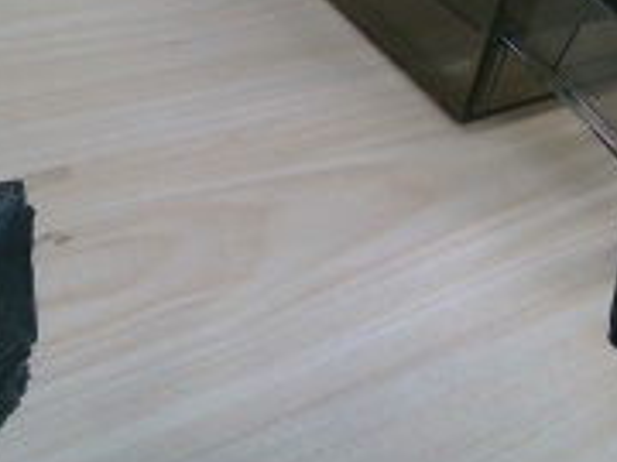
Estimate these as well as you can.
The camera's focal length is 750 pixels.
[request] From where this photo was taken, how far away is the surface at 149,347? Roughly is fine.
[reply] 7 in
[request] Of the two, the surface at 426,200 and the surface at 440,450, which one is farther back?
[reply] the surface at 426,200
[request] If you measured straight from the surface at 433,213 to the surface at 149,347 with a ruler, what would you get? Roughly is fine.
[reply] 4 in
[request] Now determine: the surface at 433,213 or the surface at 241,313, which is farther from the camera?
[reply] the surface at 433,213
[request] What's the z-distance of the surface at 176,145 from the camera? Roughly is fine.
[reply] 9 in
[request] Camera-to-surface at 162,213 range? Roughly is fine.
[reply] 9 in
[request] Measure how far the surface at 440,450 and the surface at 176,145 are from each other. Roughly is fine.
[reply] 5 in
